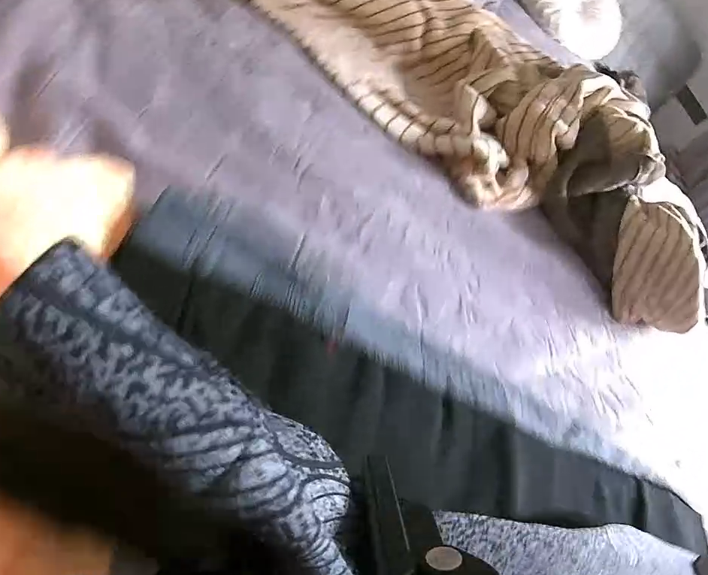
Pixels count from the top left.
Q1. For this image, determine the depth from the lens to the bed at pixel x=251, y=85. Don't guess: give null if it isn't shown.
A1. About 412 mm.

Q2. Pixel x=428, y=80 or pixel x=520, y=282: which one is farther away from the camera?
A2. Pixel x=428, y=80.

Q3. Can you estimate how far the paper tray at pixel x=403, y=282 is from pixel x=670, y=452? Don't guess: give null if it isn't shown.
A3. null

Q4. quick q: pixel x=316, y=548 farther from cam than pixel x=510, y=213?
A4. No.

